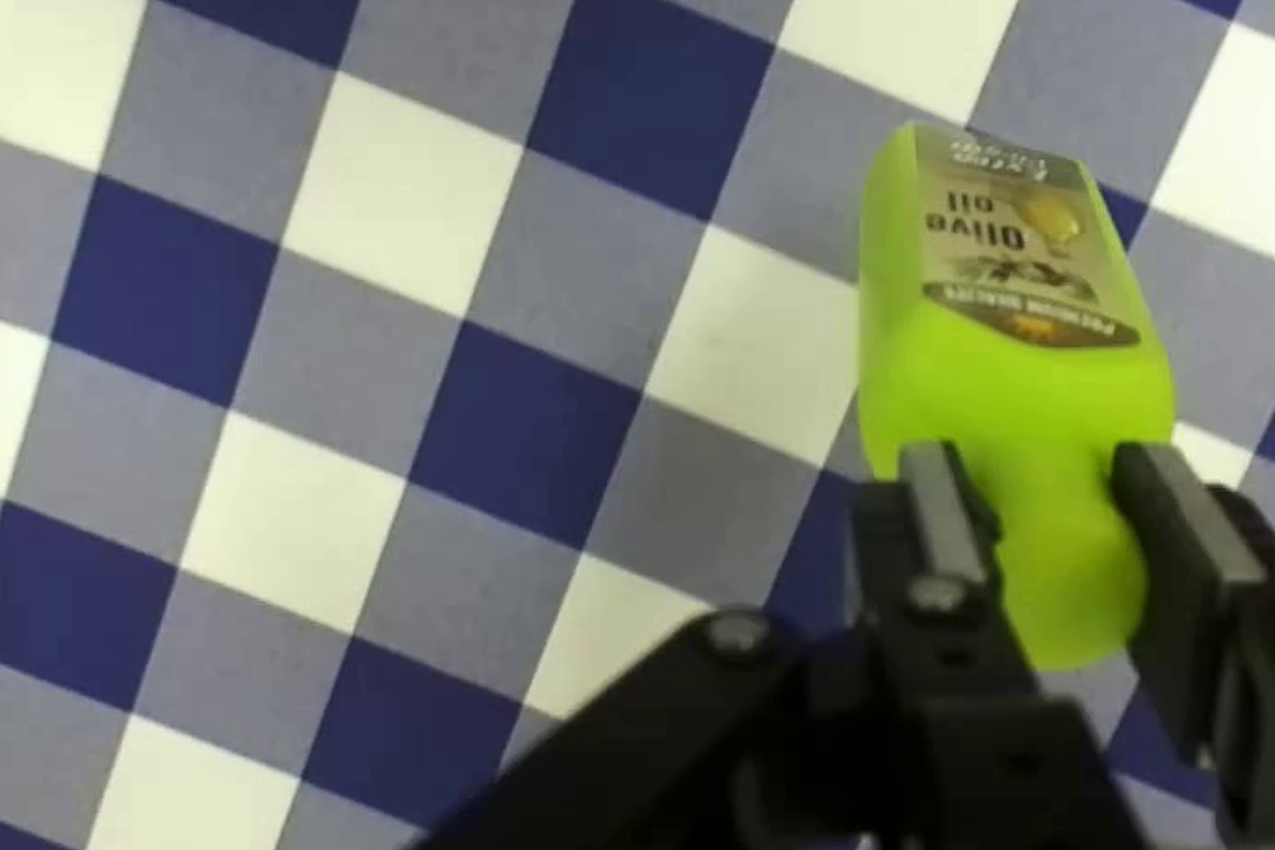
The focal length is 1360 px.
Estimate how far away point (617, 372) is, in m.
0.30
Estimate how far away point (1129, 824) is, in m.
0.09
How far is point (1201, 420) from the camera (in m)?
0.30
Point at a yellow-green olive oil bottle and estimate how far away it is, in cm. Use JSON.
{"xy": [1017, 366], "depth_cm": 16.9}
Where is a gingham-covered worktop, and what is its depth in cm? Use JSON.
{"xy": [340, 180], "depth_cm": 29.8}
